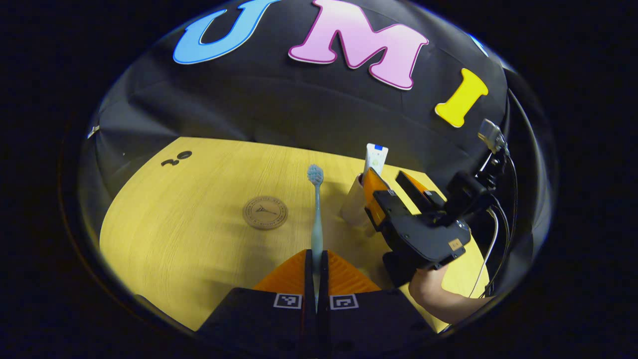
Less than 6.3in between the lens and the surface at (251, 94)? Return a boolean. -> false
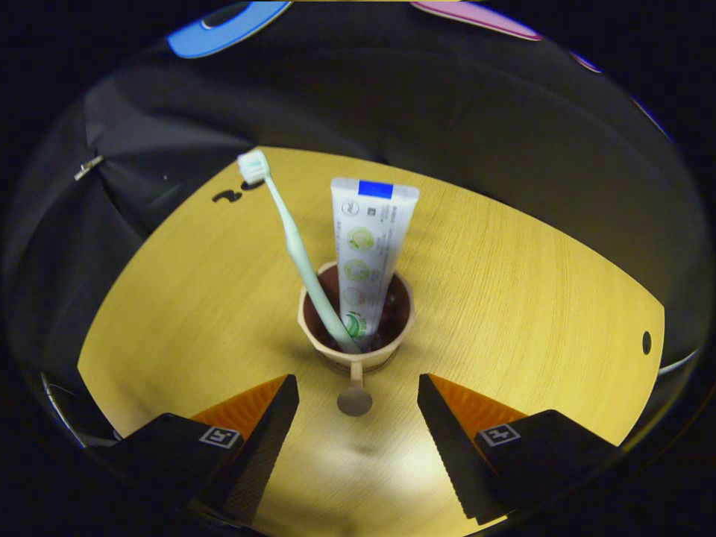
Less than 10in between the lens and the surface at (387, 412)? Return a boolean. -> true
